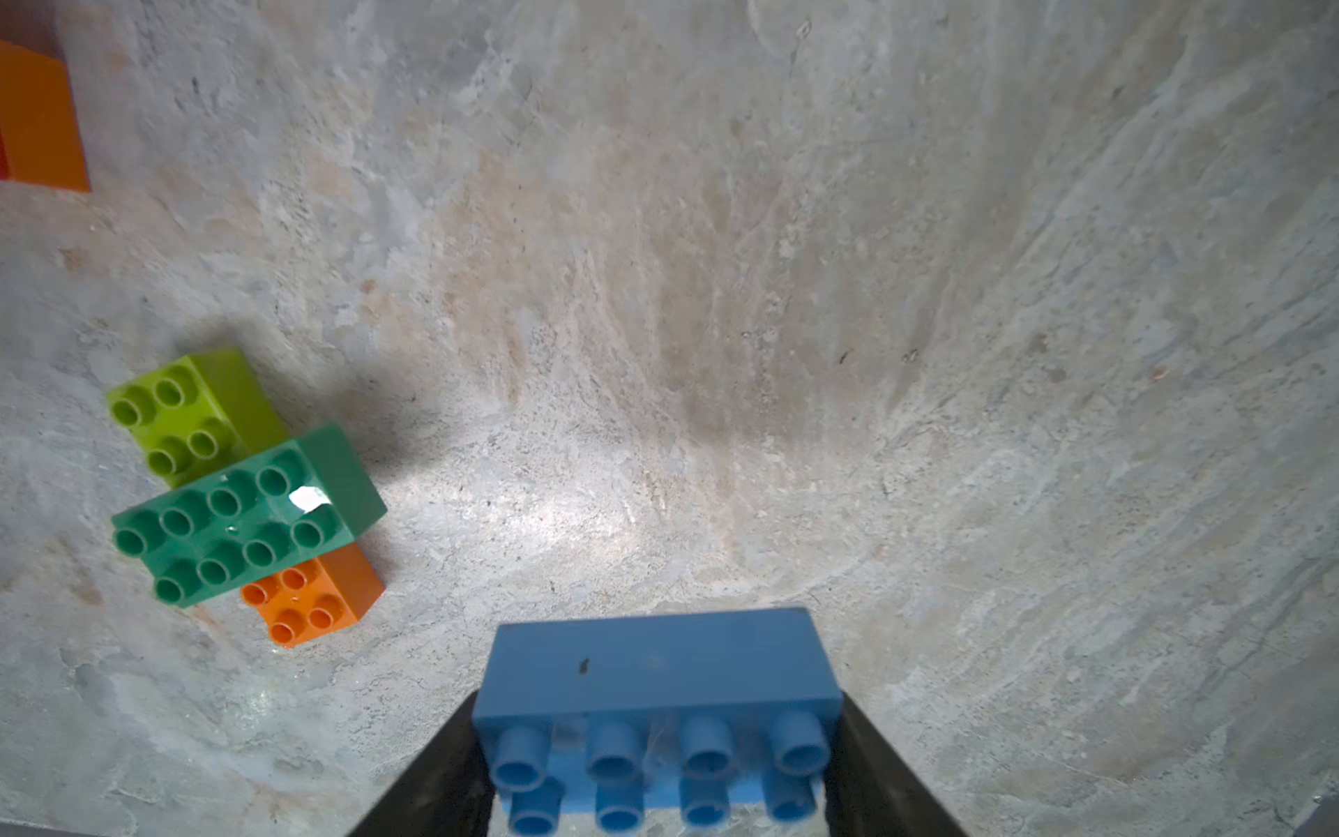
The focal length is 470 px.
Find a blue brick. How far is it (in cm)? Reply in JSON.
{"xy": [639, 713], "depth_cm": 7.8}
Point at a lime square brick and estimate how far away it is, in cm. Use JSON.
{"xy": [197, 413], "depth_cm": 14.7}
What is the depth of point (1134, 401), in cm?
16.5
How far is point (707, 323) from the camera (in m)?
0.157
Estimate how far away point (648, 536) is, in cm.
18.0
